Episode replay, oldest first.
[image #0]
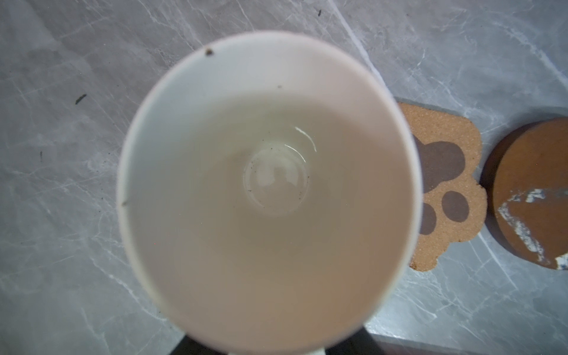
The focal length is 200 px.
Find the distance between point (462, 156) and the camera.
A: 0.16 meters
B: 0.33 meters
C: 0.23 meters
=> A
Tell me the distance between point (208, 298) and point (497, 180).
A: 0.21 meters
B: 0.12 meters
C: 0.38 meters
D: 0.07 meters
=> A
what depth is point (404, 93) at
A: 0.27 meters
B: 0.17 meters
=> B
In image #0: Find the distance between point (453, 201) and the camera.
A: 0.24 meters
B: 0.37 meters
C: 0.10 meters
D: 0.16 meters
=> D
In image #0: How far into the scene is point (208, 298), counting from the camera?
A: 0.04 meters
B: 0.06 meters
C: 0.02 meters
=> B
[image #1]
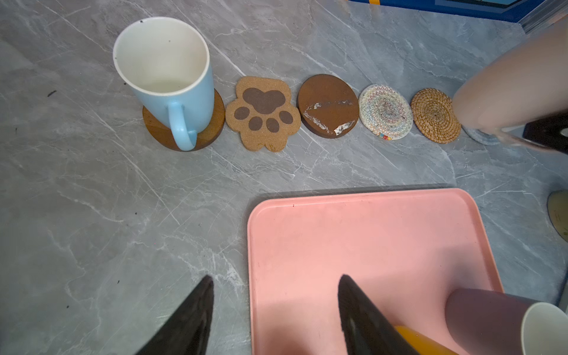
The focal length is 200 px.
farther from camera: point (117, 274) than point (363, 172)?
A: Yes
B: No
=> B
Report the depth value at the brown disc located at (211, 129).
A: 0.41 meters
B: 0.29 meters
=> B
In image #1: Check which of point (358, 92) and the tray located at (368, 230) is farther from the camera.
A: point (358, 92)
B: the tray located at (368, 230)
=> A
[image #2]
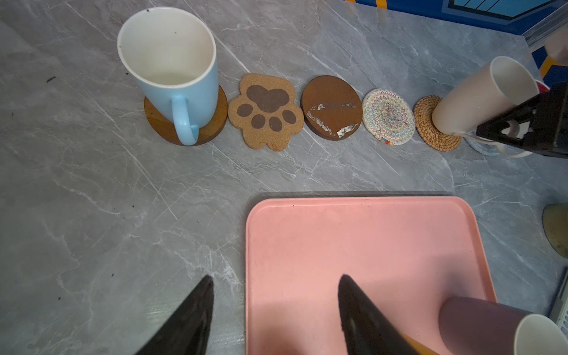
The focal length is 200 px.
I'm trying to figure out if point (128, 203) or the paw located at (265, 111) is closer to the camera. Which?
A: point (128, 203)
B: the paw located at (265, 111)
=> A
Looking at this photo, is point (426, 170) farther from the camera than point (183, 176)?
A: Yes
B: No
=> A
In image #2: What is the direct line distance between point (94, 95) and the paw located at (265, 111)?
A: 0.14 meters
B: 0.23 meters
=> B
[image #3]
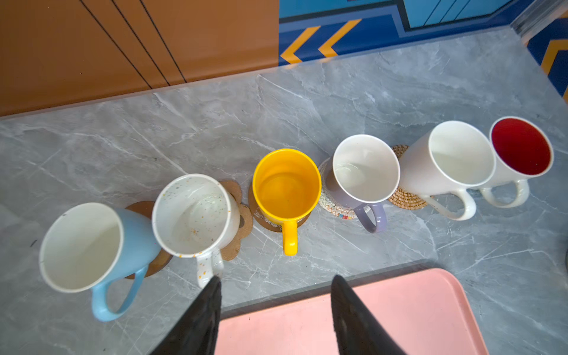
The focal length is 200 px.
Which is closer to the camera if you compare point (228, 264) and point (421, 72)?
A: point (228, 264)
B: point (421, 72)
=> A
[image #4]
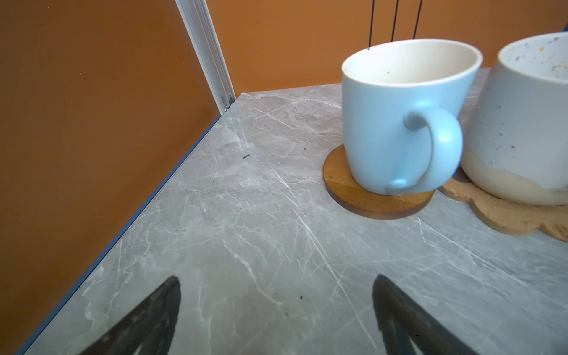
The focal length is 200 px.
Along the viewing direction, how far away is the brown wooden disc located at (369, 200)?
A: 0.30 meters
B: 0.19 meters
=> B
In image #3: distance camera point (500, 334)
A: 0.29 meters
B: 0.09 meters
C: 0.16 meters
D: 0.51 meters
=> A
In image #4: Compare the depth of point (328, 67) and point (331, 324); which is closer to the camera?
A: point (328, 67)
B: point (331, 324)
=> B
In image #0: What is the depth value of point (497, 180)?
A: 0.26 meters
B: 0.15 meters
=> B
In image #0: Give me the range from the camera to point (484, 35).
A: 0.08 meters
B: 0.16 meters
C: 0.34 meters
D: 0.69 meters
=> B
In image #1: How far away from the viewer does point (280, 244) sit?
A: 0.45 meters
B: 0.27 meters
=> B
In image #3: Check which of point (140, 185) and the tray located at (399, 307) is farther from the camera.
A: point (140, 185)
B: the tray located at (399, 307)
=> A
